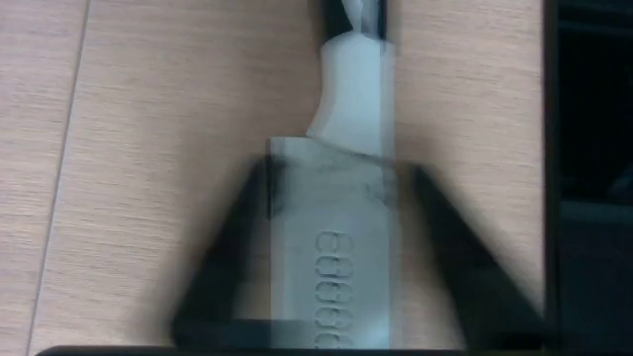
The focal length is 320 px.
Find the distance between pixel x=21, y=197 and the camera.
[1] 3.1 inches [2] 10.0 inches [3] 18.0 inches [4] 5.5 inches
[4] 5.5 inches
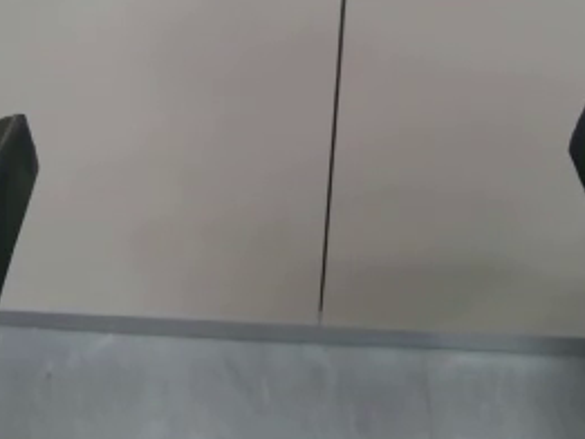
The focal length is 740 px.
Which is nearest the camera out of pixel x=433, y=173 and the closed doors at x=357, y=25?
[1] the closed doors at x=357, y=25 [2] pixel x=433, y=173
[1] the closed doors at x=357, y=25
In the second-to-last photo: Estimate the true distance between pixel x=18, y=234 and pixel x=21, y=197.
0.6 inches
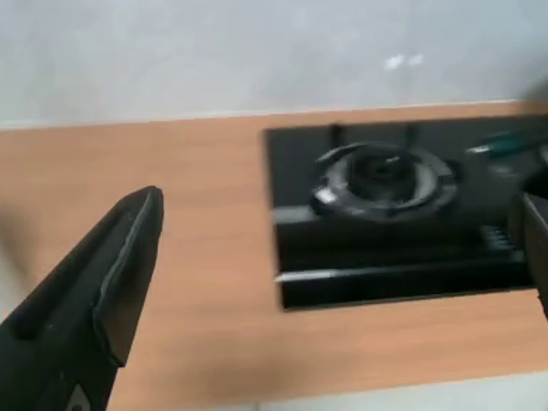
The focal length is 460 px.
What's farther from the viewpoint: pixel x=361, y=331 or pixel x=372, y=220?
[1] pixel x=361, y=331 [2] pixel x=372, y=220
[2] pixel x=372, y=220
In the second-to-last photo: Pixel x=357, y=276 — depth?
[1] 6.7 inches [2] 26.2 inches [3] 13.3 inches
[2] 26.2 inches
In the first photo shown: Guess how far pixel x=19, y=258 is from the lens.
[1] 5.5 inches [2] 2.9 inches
[1] 5.5 inches
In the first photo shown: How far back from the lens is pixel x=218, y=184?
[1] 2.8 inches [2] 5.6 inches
[2] 5.6 inches
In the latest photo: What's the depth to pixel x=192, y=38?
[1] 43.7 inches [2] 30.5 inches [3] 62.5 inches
[2] 30.5 inches
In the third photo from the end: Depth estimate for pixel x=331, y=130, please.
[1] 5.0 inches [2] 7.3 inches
[1] 5.0 inches
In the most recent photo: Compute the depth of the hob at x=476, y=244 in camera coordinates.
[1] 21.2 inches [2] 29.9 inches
[1] 21.2 inches
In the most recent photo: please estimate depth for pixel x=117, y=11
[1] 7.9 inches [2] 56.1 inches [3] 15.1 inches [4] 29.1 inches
[4] 29.1 inches
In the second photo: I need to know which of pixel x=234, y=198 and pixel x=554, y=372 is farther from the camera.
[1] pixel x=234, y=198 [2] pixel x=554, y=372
[2] pixel x=554, y=372
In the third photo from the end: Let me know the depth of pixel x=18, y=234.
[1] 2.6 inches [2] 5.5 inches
[2] 5.5 inches
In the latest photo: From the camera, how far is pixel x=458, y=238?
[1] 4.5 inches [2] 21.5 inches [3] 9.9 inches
[2] 21.5 inches
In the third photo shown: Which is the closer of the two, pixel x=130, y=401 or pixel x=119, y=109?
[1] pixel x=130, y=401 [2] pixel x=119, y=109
[1] pixel x=130, y=401
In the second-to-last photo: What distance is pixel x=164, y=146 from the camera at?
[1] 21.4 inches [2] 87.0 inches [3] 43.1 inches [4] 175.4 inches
[1] 21.4 inches
